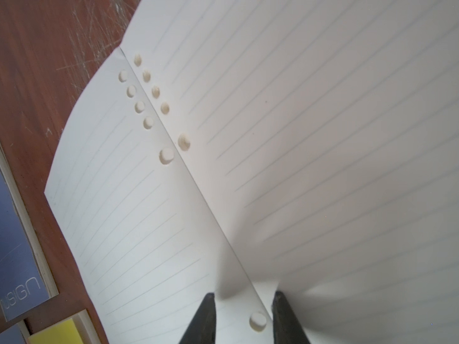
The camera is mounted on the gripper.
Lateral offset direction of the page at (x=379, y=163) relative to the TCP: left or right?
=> Right.
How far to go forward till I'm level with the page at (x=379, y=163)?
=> About 0.005 m.
